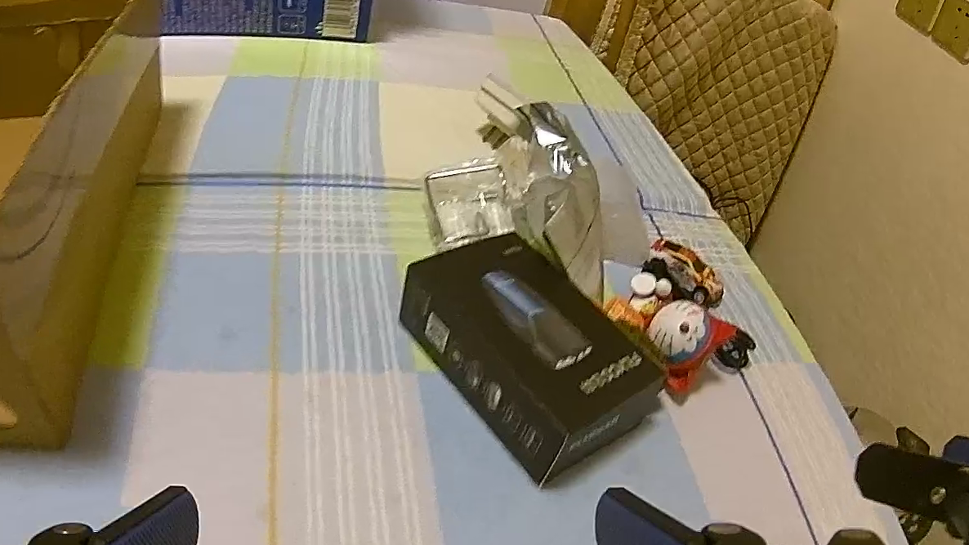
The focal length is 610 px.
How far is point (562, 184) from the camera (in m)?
0.36
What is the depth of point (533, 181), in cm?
39.5
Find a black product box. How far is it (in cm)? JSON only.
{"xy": [544, 367], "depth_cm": 28.4}
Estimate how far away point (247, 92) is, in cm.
51.0
